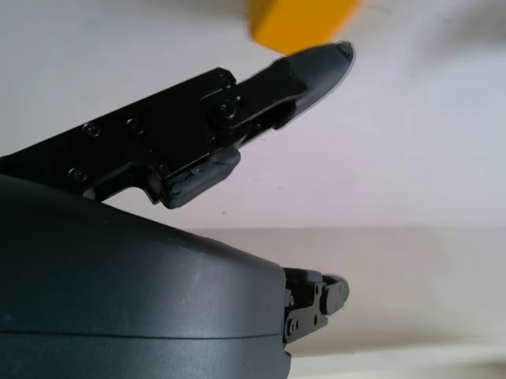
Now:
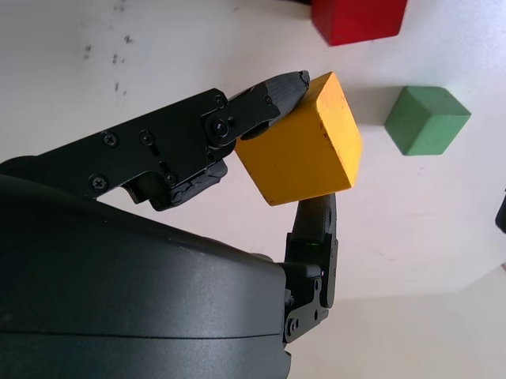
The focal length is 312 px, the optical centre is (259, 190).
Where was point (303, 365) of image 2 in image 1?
[385, 281]
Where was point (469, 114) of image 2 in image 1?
out of view
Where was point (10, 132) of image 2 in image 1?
[131, 85]
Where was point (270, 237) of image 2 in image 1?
[375, 169]
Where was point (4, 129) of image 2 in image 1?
[125, 83]
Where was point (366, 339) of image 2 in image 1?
[449, 258]
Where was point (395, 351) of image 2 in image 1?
[480, 270]
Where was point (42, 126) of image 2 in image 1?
[159, 77]
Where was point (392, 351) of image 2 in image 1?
[476, 270]
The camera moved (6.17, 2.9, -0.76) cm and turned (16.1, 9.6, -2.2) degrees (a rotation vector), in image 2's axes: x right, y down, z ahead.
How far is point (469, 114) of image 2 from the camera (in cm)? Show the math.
In image 1: out of view, so can't triangulate
Estimated depth: about 26.5 cm
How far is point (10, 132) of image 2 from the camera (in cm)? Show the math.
In image 1: (131, 85)
Lens distortion: small
Corrected for the turn = (131, 85) rotated by (-16.1, -9.6, 2.2) degrees = (77, 166)
Shift in x = 77 - 10 = 67 px
Pixels from centre = 77 - 259 = -182 px
Depth = (focal length * move right - pixels from centre * move ahead) / shift = (312 * 6.17 - (-182) * (-0.76)) / 67 = (1925.04 - 138.32) / 67 = 1786.72 / 67 = 26.7 cm
